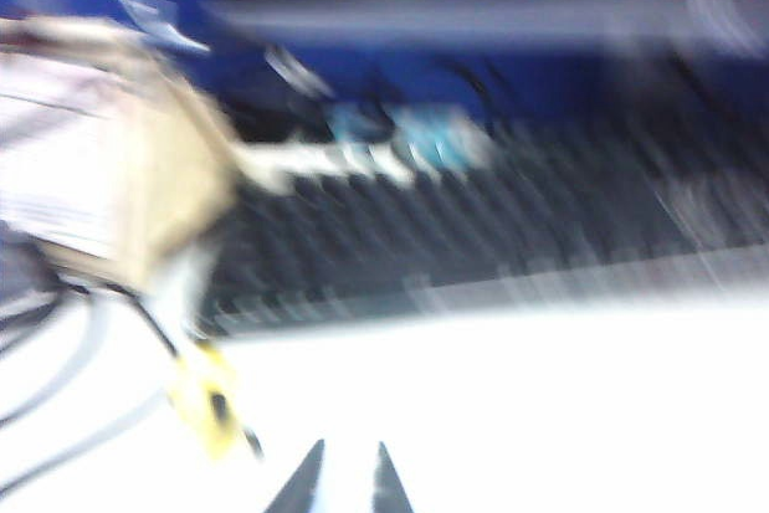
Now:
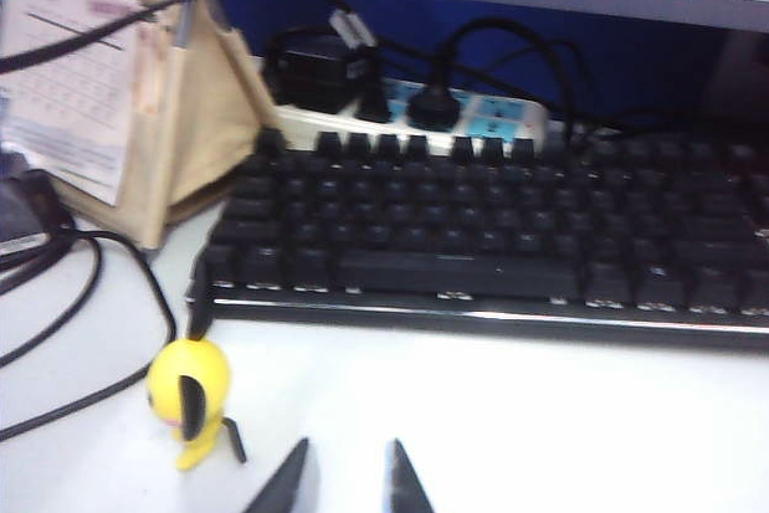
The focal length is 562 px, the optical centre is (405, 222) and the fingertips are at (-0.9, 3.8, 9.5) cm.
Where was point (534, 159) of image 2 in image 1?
[470, 164]
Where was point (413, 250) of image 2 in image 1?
[386, 264]
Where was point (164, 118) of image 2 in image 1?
[137, 171]
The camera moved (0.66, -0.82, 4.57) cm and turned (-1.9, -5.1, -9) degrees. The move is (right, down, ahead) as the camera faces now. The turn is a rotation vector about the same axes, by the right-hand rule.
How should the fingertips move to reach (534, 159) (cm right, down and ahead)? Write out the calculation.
Match in image 1: (470, 164)
Lens distortion: small
Without the rotation = (470, 164) rotated by (1.9, 5.1, 9) degrees = (531, 159)
Shift in x = 531 - 534 = -3 px, too small to triangulate
Depth by eye ≈ 33.8 cm
Right of the camera = (x - centre x) × depth / focal length = (534 - 405) × 33.8 / 562 = 7.8 cm
Down from the camera = (y - centre y) × depth / focal length = (159 - 222) × 33.8 / 562 = -3.8 cm
Offset = (right, down, depth) - fingertips = (7.8, -3.8, 33.8) - (-0.9, 3.8, 9.5) = (8.7, -7.6, 24.3) cm
Between the fingers? no
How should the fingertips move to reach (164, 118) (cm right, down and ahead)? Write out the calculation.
Match in image 1: (137, 171)
Lens distortion: small
Without the rotation = (137, 171) rotated by (1.9, 5.1, 9) degrees = (207, 118)
Shift in x = 207 - 164 = 43 px
Pixels from centre = 207 - 405 = -198 px
Depth = (focal length × move right - pixels from centre × move ahead) / shift = (562 × 0.66 - (-198) × 4.57) / 43 = (370.92 - (-904.86)) / 43 = 1275.78 / 43 = 29.7 cm
Right of the camera = (x - centre x) × depth / focal length = (164 - 405) × 29.7 / 562 = -12.7 cm
Down from the camera = (y - centre y) × depth / focal length = (118 - 222) × 29.7 / 562 = -5.5 cm
Offset = (right, down, depth) - fingertips = (-12.7, -5.5, 29.7) - (-0.9, 3.8, 9.5) = (-11.8, -9.3, 20.2) cm
Between the fingers? no
